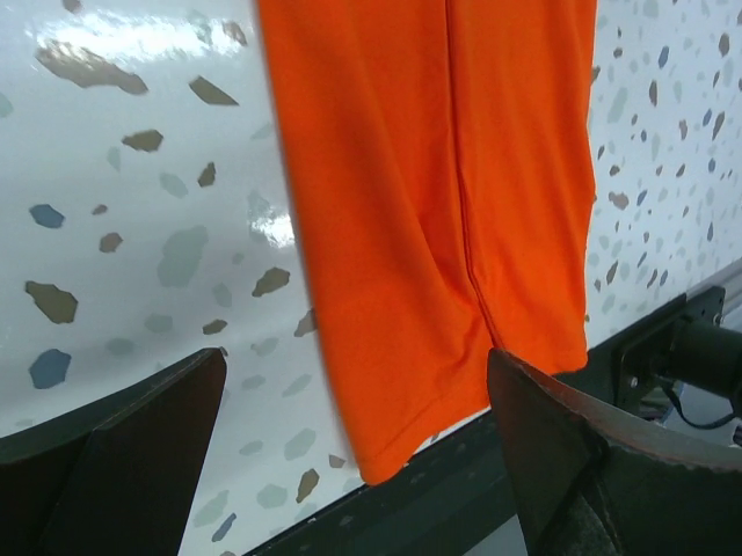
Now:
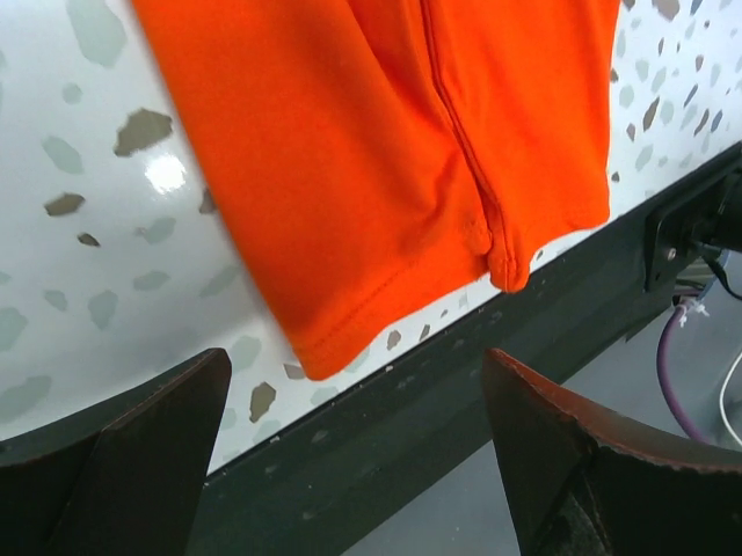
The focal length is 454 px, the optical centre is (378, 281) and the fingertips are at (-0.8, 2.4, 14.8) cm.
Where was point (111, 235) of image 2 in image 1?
[237, 348]
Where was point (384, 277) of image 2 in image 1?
[423, 405]
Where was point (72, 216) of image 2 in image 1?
[217, 334]
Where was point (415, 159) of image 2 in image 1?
[452, 323]
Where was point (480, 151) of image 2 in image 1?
[495, 316]
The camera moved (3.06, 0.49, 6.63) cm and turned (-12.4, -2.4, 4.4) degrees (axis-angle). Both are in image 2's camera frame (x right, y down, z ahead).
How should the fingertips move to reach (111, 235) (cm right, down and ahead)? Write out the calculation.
In image 1: (237, 348)
Lens distortion: small
Corrected for the turn = (237, 348) rotated by (12.4, 2.4, -4.4) degrees = (261, 259)
Parallax in x = 261 − 111 = 150 px
Pixels from centre = 261 − 378 = -117 px
Depth = (focal length × move right − pixels from centre × move ahead) ÷ parallax = (454 × 3.06 − (-117) × 6.63) ÷ 150 = (1389.24 − (-775.71)) ÷ 150 = 2164.95 ÷ 150 = 14.4 cm
Right of the camera = (x − centre x) × depth ÷ focal length = (111 − 378) × 14.4 ÷ 454 = -8.5 cm
Down from the camera = (y − centre y) × depth ÷ focal length = (235 − 281) × 14.4 ÷ 454 = -1.5 cm
Offset = (right, down, depth) − fingertips = (-8.5, -1.5, 14.4) − (-0.8, 2.4, 14.8) = (-7.7, -3.9, -0.4) cm
Between the fingers? no
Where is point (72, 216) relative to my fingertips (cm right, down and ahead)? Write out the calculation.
In image 1: (217, 334)
Lens distortion: small
Corrected for the turn = (217, 334) rotated by (12.4, 2.4, -4.4) degrees = (240, 247)
Parallax in x = 240 − 72 = 168 px
Pixels from centre = 240 − 378 = -138 px
Depth = (focal length × move right − pixels from centre × move ahead) ÷ parallax = (454 × 3.06 − (-138) × 6.63) ÷ 168 = (1389.24 − (-914.94)) ÷ 168 = 2304.18 ÷ 168 = 13.7 cm
Right of the camera ≈ -9.4 cm
Down from the camera ≈ -2.0 cm
Offset = (right, down, depth) − fingertips = (-9.4, -2.0, 13.7) − (-0.8, 2.4, 14.8) = (-8.6, -4.4, -1.1) cm
Between the fingers? no
